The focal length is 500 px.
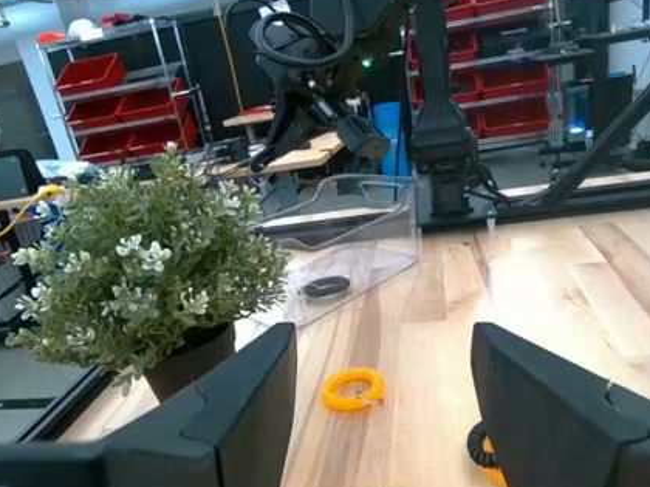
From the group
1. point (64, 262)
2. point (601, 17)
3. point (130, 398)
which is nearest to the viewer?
point (64, 262)

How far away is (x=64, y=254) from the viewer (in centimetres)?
35.0

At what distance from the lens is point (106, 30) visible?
4.787 meters

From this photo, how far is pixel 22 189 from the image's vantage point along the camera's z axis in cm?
255.0

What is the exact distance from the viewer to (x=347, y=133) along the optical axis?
475mm

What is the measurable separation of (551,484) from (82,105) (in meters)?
5.697

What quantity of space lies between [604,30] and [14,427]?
4.649 meters

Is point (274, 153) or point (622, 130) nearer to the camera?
point (274, 153)

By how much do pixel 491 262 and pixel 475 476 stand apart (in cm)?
35.1

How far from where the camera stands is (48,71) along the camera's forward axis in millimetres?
4927

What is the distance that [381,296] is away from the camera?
0.594 metres

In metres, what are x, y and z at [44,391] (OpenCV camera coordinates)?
(-1.322, 0.701, 2.366)

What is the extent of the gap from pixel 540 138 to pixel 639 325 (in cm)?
426.2

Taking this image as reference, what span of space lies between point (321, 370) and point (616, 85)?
4.129 metres

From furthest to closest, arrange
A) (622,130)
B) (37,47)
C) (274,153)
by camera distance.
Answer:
1. (37,47)
2. (622,130)
3. (274,153)

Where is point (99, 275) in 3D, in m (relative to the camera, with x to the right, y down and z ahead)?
(-0.151, 0.022, 0.340)

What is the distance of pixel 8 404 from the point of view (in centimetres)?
232.6

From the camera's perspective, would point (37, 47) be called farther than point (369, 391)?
Yes

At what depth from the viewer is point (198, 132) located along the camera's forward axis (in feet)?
16.628

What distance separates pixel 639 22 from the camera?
3.735 meters

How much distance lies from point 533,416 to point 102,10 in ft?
18.509

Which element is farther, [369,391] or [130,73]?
[130,73]

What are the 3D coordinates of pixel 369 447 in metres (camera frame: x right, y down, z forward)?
(0.033, 0.151, 0.364)
